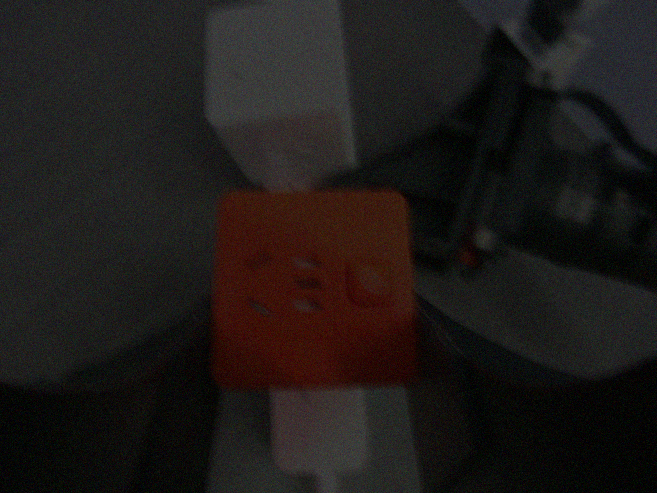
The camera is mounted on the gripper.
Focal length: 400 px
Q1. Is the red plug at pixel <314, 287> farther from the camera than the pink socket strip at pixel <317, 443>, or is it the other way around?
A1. The pink socket strip.

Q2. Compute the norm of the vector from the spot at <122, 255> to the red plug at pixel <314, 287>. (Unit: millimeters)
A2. Approximately 137 mm.

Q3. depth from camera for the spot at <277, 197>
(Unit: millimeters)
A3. Approximately 127 mm.

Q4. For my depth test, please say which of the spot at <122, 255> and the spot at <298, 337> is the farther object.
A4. The spot at <122, 255>.

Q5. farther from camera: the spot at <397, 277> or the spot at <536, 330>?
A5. The spot at <536, 330>.

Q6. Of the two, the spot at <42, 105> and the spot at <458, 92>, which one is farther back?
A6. The spot at <458, 92>.

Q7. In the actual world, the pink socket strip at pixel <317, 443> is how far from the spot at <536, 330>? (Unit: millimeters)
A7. Approximately 180 mm.

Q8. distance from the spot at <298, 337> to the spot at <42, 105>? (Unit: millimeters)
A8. Approximately 208 mm.

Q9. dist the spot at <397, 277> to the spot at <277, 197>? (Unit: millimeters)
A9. Approximately 44 mm.

